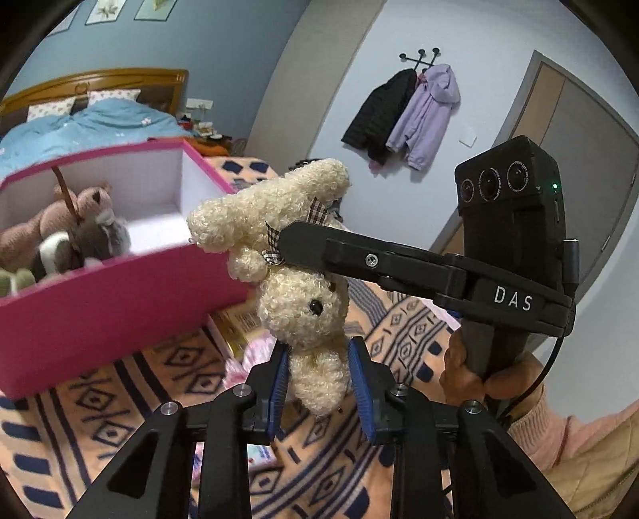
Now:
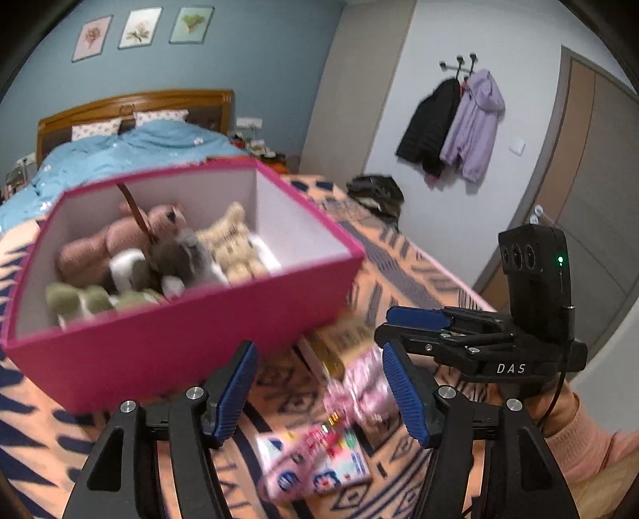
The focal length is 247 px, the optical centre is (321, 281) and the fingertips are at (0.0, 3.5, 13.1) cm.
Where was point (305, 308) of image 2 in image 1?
[214, 285]
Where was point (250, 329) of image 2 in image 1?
[160, 307]
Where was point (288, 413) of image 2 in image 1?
[195, 393]
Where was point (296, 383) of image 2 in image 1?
[204, 363]
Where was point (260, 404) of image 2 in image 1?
[168, 384]
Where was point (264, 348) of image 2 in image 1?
[175, 327]
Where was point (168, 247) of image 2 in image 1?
[88, 226]
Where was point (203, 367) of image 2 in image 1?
[119, 347]
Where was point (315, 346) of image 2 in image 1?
[220, 325]
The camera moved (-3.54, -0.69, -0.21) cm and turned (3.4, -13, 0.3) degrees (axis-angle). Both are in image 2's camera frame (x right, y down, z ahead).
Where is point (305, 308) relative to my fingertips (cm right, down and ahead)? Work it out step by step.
Match in image 1: (214, 285)
Lens distortion: too large to triangulate
Depth by eye ≈ 19.9 cm
Right of the camera = (x - centre x) * depth / focal length = (305 - 321) * 19.9 / 247 = -1.3 cm
Down from the camera = (y - centre y) * depth / focal length = (308 - 281) * 19.9 / 247 = 2.2 cm
From the fingertips = (right, down, depth) - fingertips = (-1.3, 2.2, 19.9) - (0.0, 3.5, 13.1) = (-1.3, -1.3, 6.8) cm
Is that point where the fingertips would close? no
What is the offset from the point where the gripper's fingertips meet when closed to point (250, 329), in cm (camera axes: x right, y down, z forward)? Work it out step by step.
Match in image 1: (160, 307)
Lens distortion: too large to triangulate
Depth by eye ≈ 17.3 cm
Right of the camera ≈ -5.2 cm
Down from the camera ≈ 3.5 cm
From the fingertips = (right, down, depth) - fingertips = (-5.2, 3.5, 17.3) - (0.0, 3.5, 13.1) = (-5.2, 0.0, 4.2) cm
Is that point where the fingertips would close? no
